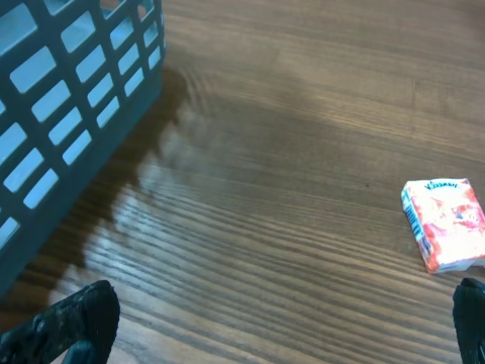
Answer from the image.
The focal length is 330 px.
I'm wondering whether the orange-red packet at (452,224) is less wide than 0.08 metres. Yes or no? yes
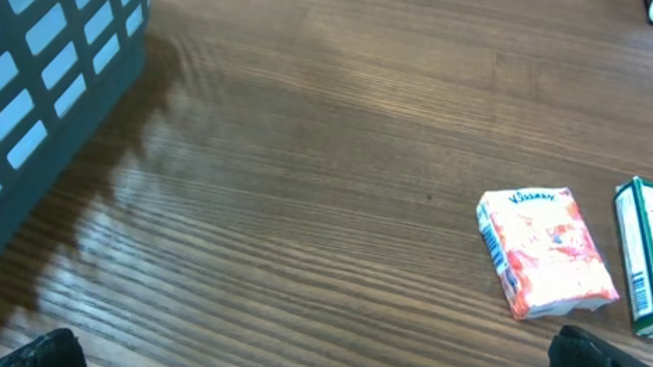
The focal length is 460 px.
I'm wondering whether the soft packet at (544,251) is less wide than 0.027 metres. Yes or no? no
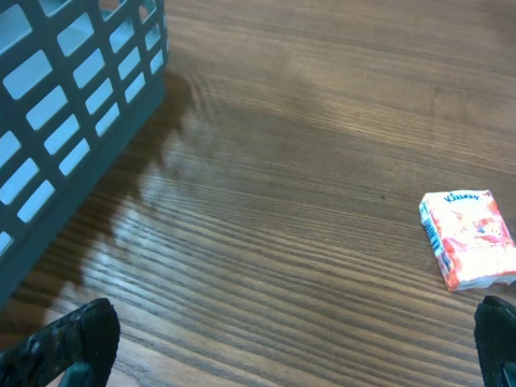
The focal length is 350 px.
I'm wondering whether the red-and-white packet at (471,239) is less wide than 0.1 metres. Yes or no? yes
